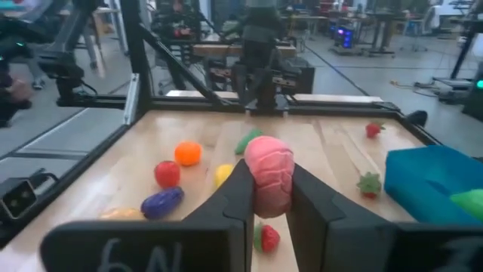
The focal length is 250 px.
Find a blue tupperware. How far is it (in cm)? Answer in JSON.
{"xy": [432, 172], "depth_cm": 43.9}
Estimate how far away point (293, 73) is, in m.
0.486
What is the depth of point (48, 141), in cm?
222.8
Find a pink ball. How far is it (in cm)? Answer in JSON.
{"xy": [269, 155], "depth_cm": 9.3}
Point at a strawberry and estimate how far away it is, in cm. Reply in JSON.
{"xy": [374, 127], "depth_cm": 58.3}
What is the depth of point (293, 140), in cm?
58.2
